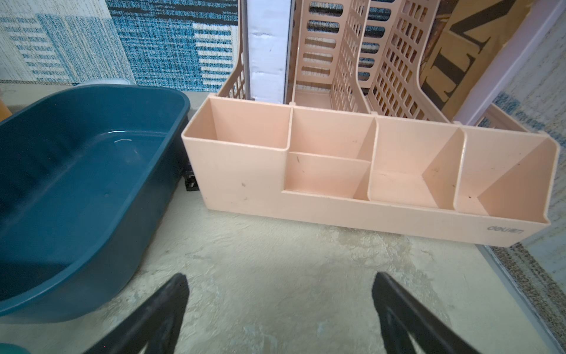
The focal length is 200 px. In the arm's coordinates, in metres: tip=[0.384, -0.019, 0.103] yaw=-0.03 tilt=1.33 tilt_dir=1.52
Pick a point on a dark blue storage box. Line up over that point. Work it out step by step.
Dark blue storage box: pixel (93, 156)
Spot straight below the gripper: (271, 338)
Gap right in the image ≈ -0.238 m
Gap up in the image ≈ 0.169 m
Image right, in the arm's axes = (cos(yaw), sin(yaw)) = (cos(-0.03), sin(-0.03)) = (1.000, -0.030)
Image up, in the arm's axes = (-sin(yaw), cos(yaw)) = (0.030, 1.000)
Move = gap right · image right + gap up · image up = -0.238 · (1.000, -0.030) + 0.169 · (0.030, 1.000) = (-0.233, 0.176) m
Target = tip + move = (0.384, -0.019) + (-0.233, 0.176) = (0.151, 0.157) m
Length of the move = √((-0.233)² + 0.176²) = 0.292 m
Lined up before moving (within 0.02 m)? 0.292 ≥ 0.02, so no
